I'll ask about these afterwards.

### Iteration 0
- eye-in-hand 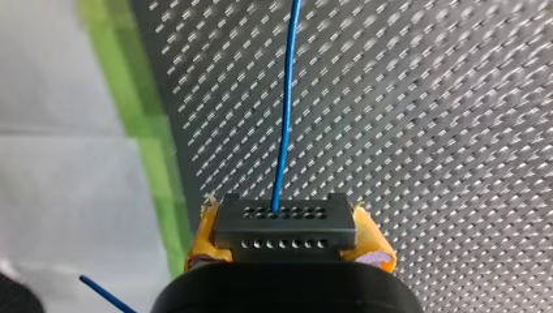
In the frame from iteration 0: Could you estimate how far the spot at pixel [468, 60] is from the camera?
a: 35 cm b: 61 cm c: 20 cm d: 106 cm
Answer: a
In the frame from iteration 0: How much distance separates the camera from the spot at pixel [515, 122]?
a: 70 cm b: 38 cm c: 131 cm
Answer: b

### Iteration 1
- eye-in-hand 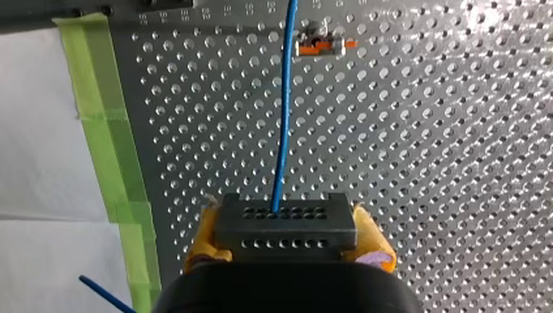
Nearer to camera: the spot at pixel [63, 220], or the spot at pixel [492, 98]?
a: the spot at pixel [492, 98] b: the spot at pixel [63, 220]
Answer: a

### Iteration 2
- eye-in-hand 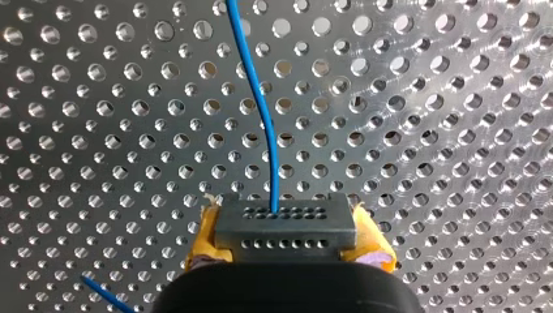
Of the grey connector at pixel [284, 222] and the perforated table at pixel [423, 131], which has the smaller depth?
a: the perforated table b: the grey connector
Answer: b
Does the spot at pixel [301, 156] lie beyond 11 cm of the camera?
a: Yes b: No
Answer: a
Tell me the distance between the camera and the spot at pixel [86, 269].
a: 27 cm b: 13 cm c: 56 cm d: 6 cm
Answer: a
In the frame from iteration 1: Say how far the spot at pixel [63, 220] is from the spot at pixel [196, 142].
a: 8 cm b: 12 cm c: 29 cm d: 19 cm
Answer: d
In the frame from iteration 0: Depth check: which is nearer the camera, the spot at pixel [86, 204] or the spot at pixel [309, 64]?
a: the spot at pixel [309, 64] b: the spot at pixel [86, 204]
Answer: a
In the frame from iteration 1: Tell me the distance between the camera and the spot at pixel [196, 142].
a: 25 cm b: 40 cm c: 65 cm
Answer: b
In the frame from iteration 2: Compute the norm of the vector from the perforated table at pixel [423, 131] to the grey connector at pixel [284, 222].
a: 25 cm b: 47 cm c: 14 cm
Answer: c
